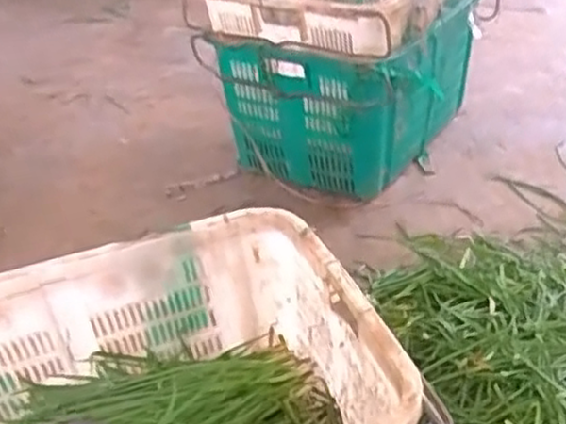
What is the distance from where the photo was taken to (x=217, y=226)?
3.381ft

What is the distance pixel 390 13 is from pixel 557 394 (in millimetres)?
835

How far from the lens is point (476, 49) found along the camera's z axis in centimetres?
255.3

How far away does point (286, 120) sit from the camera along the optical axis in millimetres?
1724

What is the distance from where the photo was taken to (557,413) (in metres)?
0.957

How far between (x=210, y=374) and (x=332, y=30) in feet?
2.541

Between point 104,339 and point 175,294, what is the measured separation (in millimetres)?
122

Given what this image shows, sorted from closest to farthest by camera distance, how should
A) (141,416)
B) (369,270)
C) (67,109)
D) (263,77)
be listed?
(141,416) → (369,270) → (263,77) → (67,109)

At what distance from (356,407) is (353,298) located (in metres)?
0.175

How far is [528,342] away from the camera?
1101 mm

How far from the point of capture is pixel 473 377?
1088 mm

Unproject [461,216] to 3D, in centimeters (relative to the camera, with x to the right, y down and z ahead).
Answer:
(42.6, 0.9, 165.6)

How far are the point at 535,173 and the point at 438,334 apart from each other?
0.796m

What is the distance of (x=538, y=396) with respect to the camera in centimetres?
99.4

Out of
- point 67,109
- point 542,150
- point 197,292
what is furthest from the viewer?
point 67,109

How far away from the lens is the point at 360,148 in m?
1.681

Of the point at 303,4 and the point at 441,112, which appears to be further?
the point at 441,112

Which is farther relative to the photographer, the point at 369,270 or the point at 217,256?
the point at 369,270

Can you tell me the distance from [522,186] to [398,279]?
1.651 feet

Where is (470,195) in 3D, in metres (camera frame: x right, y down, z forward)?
(0.470, -0.043, 1.745)

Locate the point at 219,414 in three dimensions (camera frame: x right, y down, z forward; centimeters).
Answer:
(-8.4, 26.8, 93.2)

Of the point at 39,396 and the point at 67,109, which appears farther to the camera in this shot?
the point at 67,109

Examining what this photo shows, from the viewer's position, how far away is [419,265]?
4.814 ft
